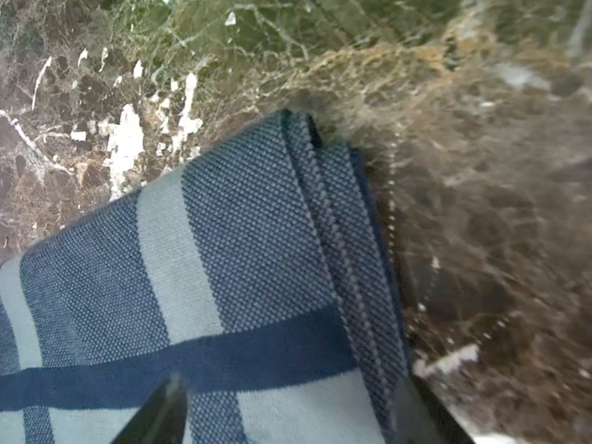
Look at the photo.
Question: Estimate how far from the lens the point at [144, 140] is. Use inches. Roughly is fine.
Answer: 8

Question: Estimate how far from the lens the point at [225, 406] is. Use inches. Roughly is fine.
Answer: 6

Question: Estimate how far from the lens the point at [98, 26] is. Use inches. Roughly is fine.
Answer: 9

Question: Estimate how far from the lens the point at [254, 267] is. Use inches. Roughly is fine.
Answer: 5

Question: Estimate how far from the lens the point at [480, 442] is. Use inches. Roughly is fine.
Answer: 5

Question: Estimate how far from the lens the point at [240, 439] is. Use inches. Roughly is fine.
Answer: 6

